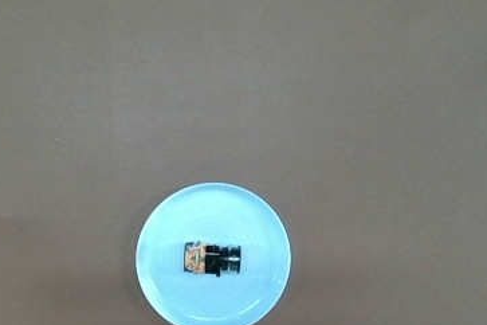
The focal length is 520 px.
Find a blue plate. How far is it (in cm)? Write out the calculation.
Position in the image: (213, 214)
Edge pixels: (145, 224), (280, 292)
Size in pixels = √((280 - 145)² + (292 - 224)²) = 151 px
Actual size ≈ 18.2 cm
Depth = focal length · actual size / size in pixels = 520 · 18.2 / 151 = 62.7 cm
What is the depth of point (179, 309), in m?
0.64
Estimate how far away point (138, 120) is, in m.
0.62
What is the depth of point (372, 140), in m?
0.62
